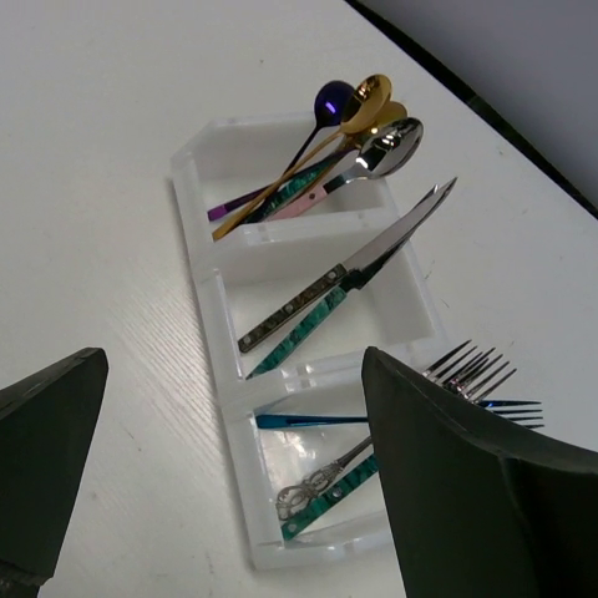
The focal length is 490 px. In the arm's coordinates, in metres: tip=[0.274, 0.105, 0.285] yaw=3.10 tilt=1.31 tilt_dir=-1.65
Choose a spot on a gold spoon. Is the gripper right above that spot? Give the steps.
Gold spoon: at (360, 111)
Going straight down, the gripper lands at: (194, 462)
Error right in the image ≈ 0.124 m
Error up in the image ≈ 0.290 m
Image right, in the arm's axes = (cos(yaw), sin(yaw)) = (cos(3.10), sin(3.10)) = (-0.999, 0.042)
Image up, in the arm's axes = (-sin(yaw), cos(yaw)) = (-0.042, -0.999)
Move = error right · image right + error up · image up = 0.124 · (-0.999, 0.042) + 0.290 · (-0.042, -0.999) = (-0.136, -0.285) m
Target = tip + move = (0.274, 0.105) + (-0.136, -0.285) = (0.138, -0.180) m
Length of the move = √((-0.136)² + (-0.285)²) = 0.316 m
Lined up (within 0.02 m)? 0.316 ≥ 0.02, so no
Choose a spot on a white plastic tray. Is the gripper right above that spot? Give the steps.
White plastic tray: at (247, 273)
Going straight down, the gripper lands at: (194, 462)
Error right in the image ≈ 0.035 m
Error up in the image ≈ 0.158 m
Image right, in the arm's axes = (cos(yaw), sin(yaw)) = (cos(3.10), sin(3.10)) = (-0.999, 0.042)
Image up, in the arm's axes = (-sin(yaw), cos(yaw)) = (-0.042, -0.999)
Move = error right · image right + error up · image up = 0.035 · (-0.999, 0.042) + 0.158 · (-0.042, -0.999) = (-0.042, -0.156) m
Target = tip + move = (0.274, 0.105) + (-0.042, -0.156) = (0.232, -0.051) m
Length of the move = √((-0.042)² + (-0.156)²) = 0.162 m
Lined up (within 0.02 m)? 0.162 ≥ 0.02, so no
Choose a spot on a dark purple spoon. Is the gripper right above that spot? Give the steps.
Dark purple spoon: at (333, 96)
Going straight down, the gripper lands at: (194, 462)
Error right in the image ≈ 0.105 m
Error up in the image ≈ 0.319 m
Image right, in the arm's axes = (cos(yaw), sin(yaw)) = (cos(3.10), sin(3.10)) = (-0.999, 0.042)
Image up, in the arm's axes = (-sin(yaw), cos(yaw)) = (-0.042, -0.999)
Move = error right · image right + error up · image up = 0.105 · (-0.999, 0.042) + 0.319 · (-0.042, -0.999) = (-0.118, -0.314) m
Target = tip + move = (0.274, 0.105) + (-0.118, -0.314) = (0.156, -0.209) m
Length of the move = √((-0.118)² + (-0.314)²) = 0.335 m
Lined up (within 0.02 m)? 0.335 ≥ 0.02, so no
